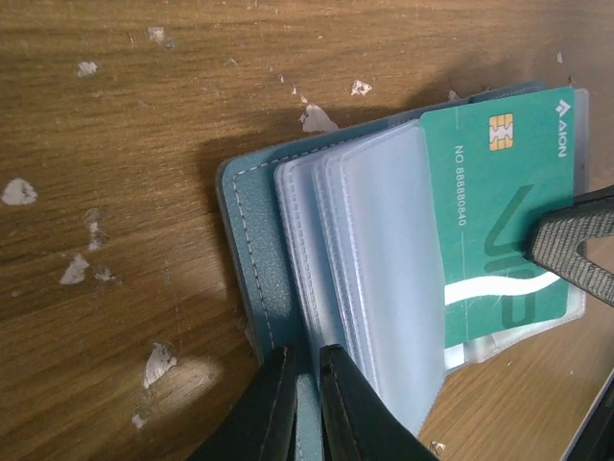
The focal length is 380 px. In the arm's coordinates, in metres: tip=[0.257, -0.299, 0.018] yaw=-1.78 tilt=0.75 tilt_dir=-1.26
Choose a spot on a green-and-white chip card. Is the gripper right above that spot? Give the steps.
Green-and-white chip card: pixel (488, 221)
Going straight down, the gripper lands at: (307, 368)
Gap right in the picture: about 0.069 m
Gap up in the picture: about 0.035 m
Picture right, in the arm's axes = (cos(yaw), sin(yaw)) = (cos(-1.78), sin(-1.78)) = (-0.208, -0.978)
Picture up, in the arm's axes = (-sin(yaw), cos(yaw)) = (0.978, -0.208)
Move = gap right * picture right + gap up * picture up = 0.069 * (-0.208, -0.978) + 0.035 * (0.978, -0.208) = (0.020, -0.075) m
Target = tip + move = (0.257, -0.299) + (0.020, -0.075) = (0.277, -0.374) m
Length of the move = sqrt(0.020^2 + (-0.075)^2) = 0.078 m
Lined up (within 0.02 m)? 0.078 >= 0.02, so no
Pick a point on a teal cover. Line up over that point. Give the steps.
Teal cover: pixel (250, 249)
Going straight down, the gripper lands at: (307, 368)
Gap right in the picture: about -0.014 m
Gap up in the picture: about 0.032 m
Picture right, in the arm's axes = (cos(yaw), sin(yaw)) = (cos(-1.78), sin(-1.78)) = (-0.208, -0.978)
Picture up, in the arm's axes = (-sin(yaw), cos(yaw)) = (0.978, -0.208)
Move = gap right * picture right + gap up * picture up = -0.014 * (-0.208, -0.978) + 0.032 * (0.978, -0.208) = (0.034, 0.007) m
Target = tip + move = (0.257, -0.299) + (0.034, 0.007) = (0.291, -0.292) m
Length of the move = sqrt(0.034^2 + 0.007^2) = 0.035 m
Lined up to begin with (within 0.02 m)? 0.035 >= 0.02, so no
